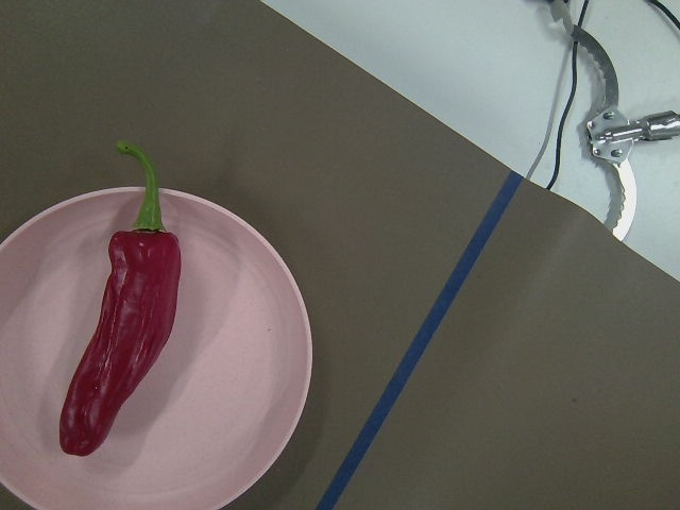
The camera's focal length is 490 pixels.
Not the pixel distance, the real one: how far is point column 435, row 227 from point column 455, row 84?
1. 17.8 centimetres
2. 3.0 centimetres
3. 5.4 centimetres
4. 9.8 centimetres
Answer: 1. 17.8 centimetres
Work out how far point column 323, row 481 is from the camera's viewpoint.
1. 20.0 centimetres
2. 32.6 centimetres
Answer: 2. 32.6 centimetres
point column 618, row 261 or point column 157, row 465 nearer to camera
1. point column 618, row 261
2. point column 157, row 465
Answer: 2. point column 157, row 465
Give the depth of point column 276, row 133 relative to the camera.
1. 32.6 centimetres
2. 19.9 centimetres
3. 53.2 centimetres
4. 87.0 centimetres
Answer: 1. 32.6 centimetres
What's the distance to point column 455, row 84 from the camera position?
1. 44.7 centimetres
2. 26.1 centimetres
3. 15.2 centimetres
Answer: 1. 44.7 centimetres
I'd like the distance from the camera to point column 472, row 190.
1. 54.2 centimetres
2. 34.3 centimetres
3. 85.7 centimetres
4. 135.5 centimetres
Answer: 2. 34.3 centimetres
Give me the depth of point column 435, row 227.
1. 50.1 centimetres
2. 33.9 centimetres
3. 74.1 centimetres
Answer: 2. 33.9 centimetres
